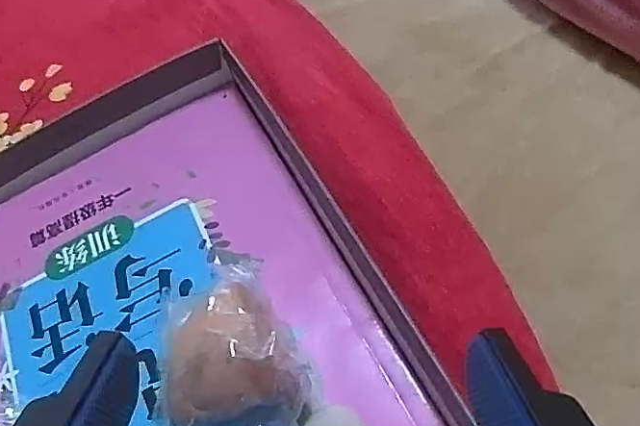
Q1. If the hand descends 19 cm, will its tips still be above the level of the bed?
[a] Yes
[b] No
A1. [b]

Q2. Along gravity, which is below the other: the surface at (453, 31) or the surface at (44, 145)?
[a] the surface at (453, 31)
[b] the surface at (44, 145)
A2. [a]

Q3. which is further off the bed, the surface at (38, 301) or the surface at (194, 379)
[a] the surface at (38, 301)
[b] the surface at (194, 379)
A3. [b]

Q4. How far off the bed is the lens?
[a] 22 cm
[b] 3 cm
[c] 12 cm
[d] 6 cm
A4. [a]

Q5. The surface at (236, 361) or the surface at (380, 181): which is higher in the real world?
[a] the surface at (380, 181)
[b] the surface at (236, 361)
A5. [b]

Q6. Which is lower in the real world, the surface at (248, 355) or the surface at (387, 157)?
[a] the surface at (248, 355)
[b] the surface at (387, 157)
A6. [b]

